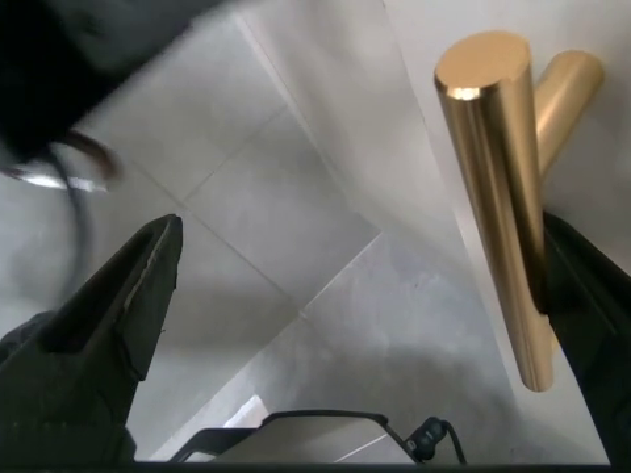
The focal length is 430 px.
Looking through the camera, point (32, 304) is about fifty-eight centimetres away.
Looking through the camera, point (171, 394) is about eighty-two centimetres away.
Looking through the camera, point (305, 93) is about fifty-one centimetres away.
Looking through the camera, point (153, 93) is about forty-eight centimetres away.
